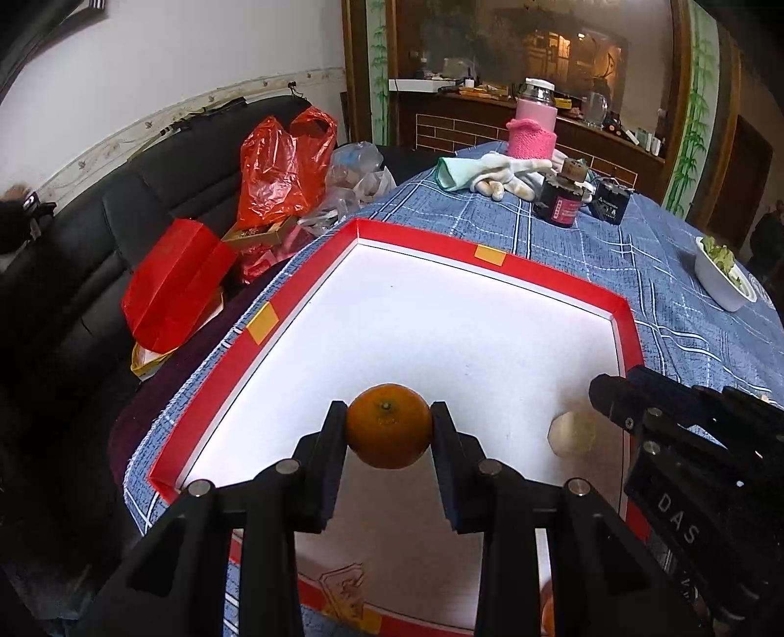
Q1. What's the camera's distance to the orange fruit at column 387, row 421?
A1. 9.9 cm.

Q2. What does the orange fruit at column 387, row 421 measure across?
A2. Around 3.1 cm, I'd say.

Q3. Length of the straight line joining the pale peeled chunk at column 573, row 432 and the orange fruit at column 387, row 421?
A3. Best guess: 11.5 cm.

